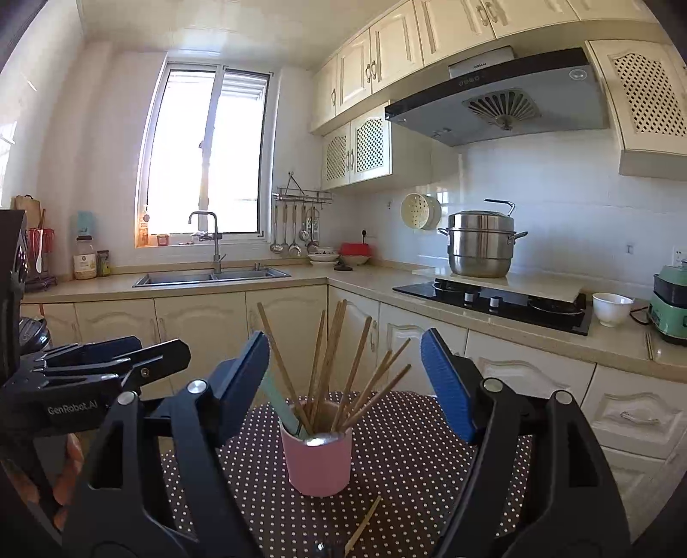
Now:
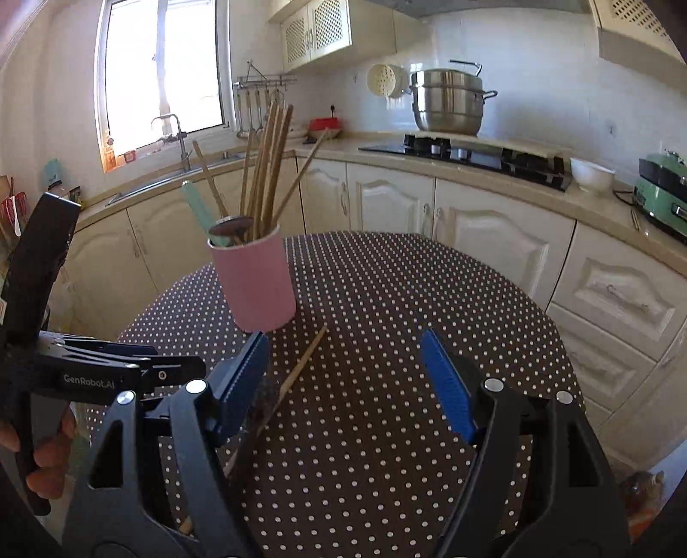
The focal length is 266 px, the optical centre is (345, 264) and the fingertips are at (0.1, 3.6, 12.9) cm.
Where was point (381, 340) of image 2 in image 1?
[428, 507]
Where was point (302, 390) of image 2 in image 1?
[363, 548]
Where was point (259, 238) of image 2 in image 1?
[327, 434]
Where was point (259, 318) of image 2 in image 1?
[319, 487]
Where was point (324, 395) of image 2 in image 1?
[382, 552]
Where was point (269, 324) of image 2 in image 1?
[326, 490]
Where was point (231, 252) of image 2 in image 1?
[305, 445]
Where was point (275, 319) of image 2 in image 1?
[332, 487]
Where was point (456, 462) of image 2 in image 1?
out of view
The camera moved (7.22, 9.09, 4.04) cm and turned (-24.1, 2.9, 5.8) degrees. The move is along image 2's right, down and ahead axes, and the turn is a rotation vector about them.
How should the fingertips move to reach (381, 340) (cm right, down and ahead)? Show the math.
In image 1: (428, 507)
Lens distortion: too large to triangulate
Depth: about 26.7 cm
Right of the camera: about 3.7 cm
Down from the camera: about 7.8 cm
Offset = (right, down, depth) - fingertips = (3.7, 7.8, 26.7) - (0.1, 3.6, 12.9) = (3.6, 4.2, 13.8) cm
Would closing now pinch that exact spot? no
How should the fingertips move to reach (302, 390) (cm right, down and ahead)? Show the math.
In image 1: (363, 548)
Lens distortion: too large to triangulate
Depth: about 21.9 cm
Right of the camera: about -3.9 cm
Down from the camera: about 11.4 cm
Offset = (right, down, depth) - fingertips = (-3.9, 11.4, 21.9) - (0.1, 3.6, 12.9) = (-4.0, 7.8, 9.0) cm
Would closing now pinch that exact spot? no
